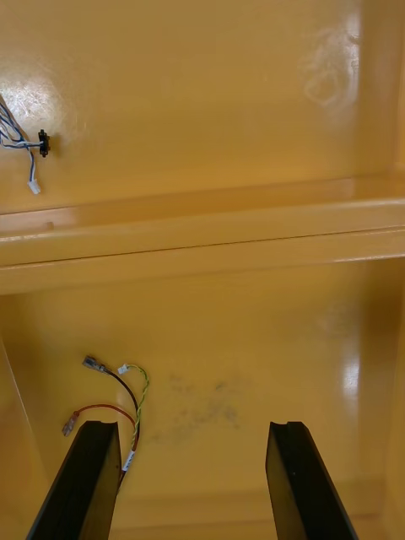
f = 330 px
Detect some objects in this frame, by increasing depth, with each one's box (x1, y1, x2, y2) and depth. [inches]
yellow plastic bin: [0, 0, 405, 540], 6.3 in
wire cable with connectors: [83, 356, 149, 487], 9.9 in

